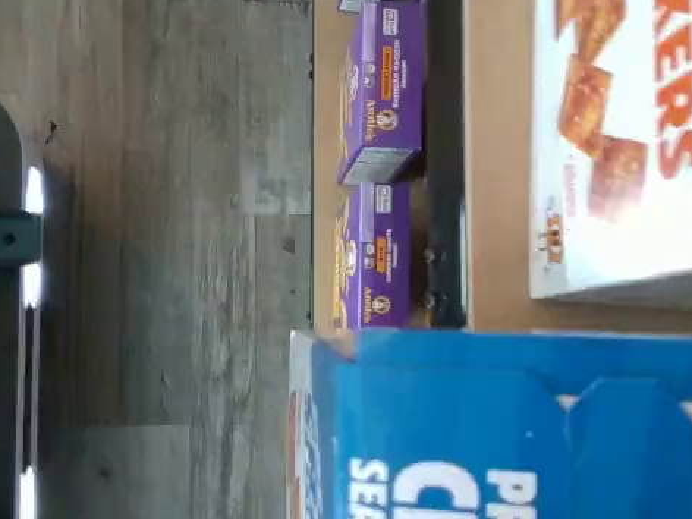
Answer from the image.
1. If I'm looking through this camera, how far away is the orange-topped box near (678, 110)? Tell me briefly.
About 228 mm from the camera.
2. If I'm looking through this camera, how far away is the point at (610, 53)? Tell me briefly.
About 271 mm from the camera.
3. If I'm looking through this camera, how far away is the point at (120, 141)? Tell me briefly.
About 1038 mm from the camera.
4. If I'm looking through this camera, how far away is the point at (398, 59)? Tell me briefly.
About 812 mm from the camera.
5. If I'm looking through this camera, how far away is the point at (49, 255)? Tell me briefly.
About 1014 mm from the camera.
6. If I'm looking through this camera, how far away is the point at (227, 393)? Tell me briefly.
About 1025 mm from the camera.
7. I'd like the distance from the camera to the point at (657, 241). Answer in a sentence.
The depth is 240 mm.
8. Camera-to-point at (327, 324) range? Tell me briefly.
Depth: 980 mm.
